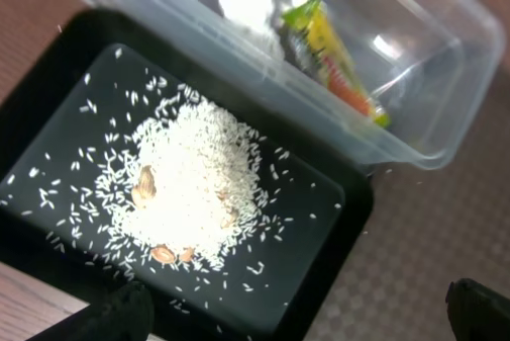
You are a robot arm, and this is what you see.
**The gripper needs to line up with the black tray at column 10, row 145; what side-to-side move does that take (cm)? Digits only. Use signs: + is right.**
-21.2

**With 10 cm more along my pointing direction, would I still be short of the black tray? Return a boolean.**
True

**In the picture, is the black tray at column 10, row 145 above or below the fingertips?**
Above

